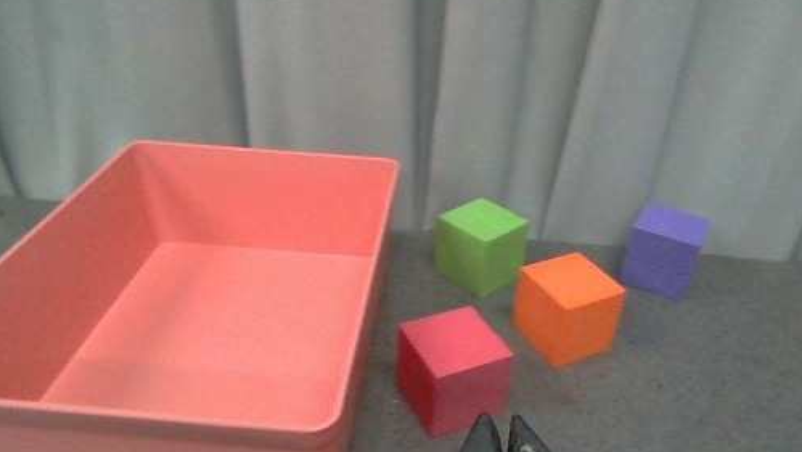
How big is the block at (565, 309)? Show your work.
True size ≈ 9.3 cm
Edge pixels: (515, 323), (624, 294)
Size in the image = √((624 - 515)² + (323 - 294)²) = 113 px
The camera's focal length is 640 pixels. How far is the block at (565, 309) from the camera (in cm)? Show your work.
Depth = focal length × true size / size in the image = 640 × 9.3 / 113 = 52.7 cm
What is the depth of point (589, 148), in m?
0.625
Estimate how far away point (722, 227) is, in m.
0.667
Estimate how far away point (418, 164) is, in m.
0.668
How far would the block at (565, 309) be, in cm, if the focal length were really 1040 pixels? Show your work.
Depth = focal length × true size / size in the image = 1040 × 9.3 / 113 = 85.6 cm
